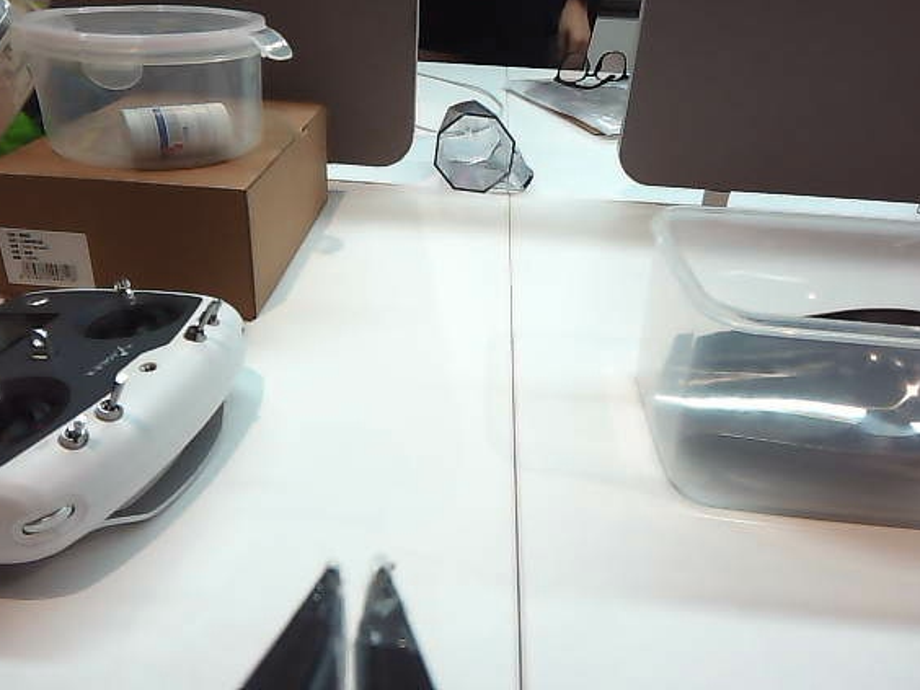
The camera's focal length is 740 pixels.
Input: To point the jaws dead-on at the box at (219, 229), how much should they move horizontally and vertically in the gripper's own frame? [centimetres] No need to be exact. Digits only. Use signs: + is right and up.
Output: -12, -10
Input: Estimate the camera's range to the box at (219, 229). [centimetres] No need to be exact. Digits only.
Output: 45
